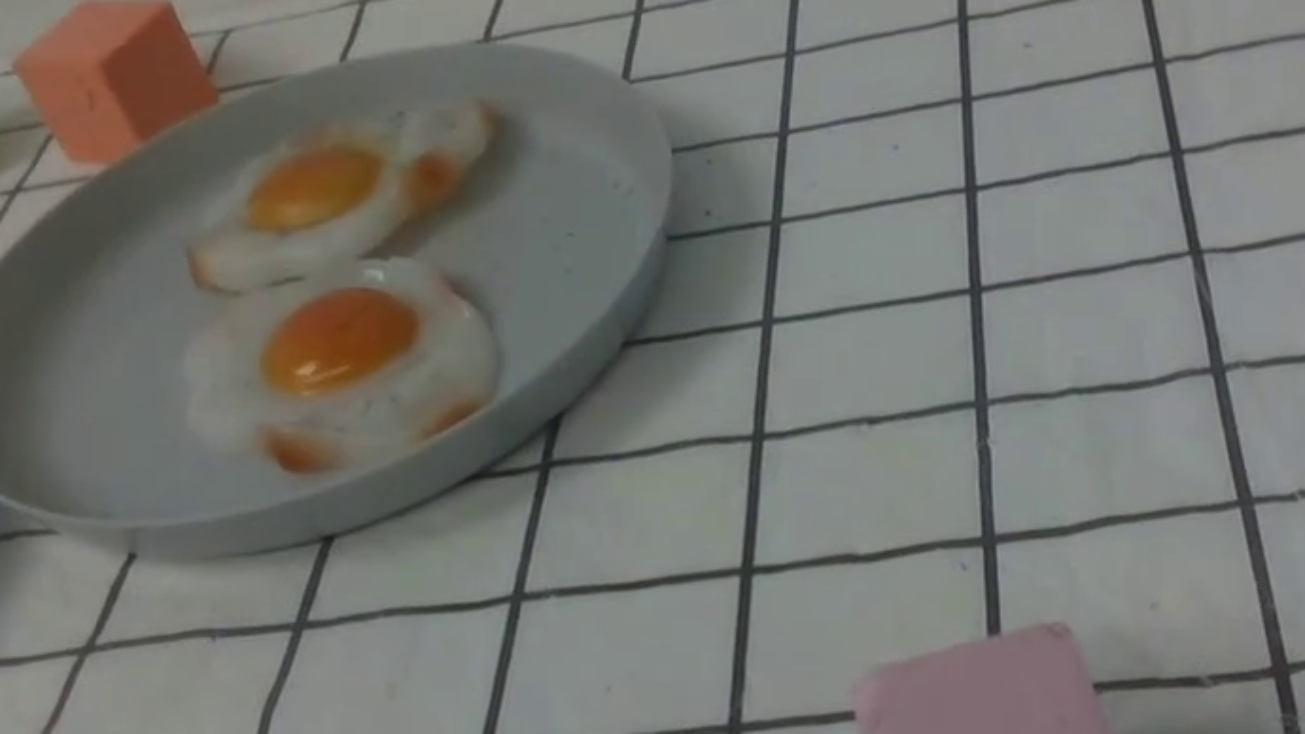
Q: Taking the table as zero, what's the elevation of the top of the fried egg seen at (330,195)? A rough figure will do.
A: 16 mm
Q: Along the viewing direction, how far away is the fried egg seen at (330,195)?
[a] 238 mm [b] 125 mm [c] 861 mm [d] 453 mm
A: [d]
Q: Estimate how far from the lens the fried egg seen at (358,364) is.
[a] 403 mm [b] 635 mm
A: [a]
